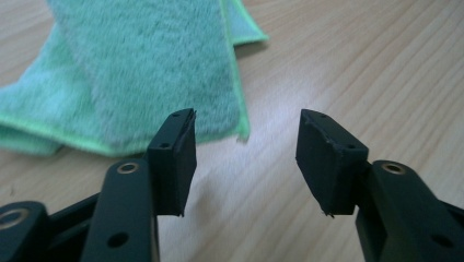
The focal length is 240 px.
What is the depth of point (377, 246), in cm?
6.6
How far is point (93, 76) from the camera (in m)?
0.135
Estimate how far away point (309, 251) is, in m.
0.120
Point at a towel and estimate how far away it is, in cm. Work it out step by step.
Location: (134, 62)
Opposite edges: (20, 78), (239, 78)
Span in pixels = 239 - 20 = 219 px
Real span ≈ 13.5 cm
Distance from the camera = focal length · real span / span in pixels = 240 · 13.5 / 219 = 14.8 cm
